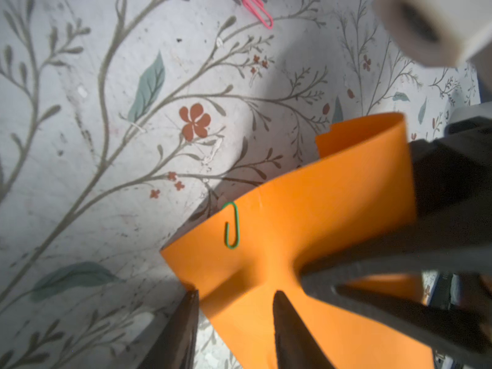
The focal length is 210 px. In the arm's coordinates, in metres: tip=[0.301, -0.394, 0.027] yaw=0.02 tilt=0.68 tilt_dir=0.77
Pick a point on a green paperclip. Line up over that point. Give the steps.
Green paperclip: at (231, 225)
Where the gripper would land: (229, 297)
Gap right in the picture ≈ 0.001 m
Gap up in the picture ≈ 0.032 m
Picture right, in the arm's axes = (cos(yaw), sin(yaw)) = (cos(0.02), sin(0.02)) = (1.000, 0.020)
Picture up, in the arm's axes = (-sin(yaw), cos(yaw)) = (-0.020, 1.000)
Move = gap right · picture right + gap up · picture up = 0.001 · (1.000, 0.020) + 0.032 · (-0.020, 1.000) = (0.000, 0.032) m
Target = tip + move = (0.301, -0.394) + (0.000, 0.032) = (0.301, -0.362) m
Distance to move = √(0.000² + 0.032²) = 0.032 m
Lined up to begin with (within 0.02 m)? 0.032 ≥ 0.02, so no
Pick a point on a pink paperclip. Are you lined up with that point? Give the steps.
Pink paperclip: at (261, 13)
Where the gripper would land: (229, 297)
Gap right in the picture ≈ 0.024 m
Gap up in the picture ≈ 0.135 m
Picture right, in the arm's axes = (cos(yaw), sin(yaw)) = (cos(0.02), sin(0.02)) = (1.000, 0.020)
Picture up, in the arm's axes = (-sin(yaw), cos(yaw)) = (-0.020, 1.000)
Move = gap right · picture right + gap up · picture up = 0.024 · (1.000, 0.020) + 0.135 · (-0.020, 1.000) = (0.021, 0.135) m
Target = tip + move = (0.301, -0.394) + (0.021, 0.135) = (0.322, -0.259) m
Distance to move = √(0.021² + 0.135²) = 0.137 m
Lined up (within 0.02 m)? 0.137 ≥ 0.02, so no
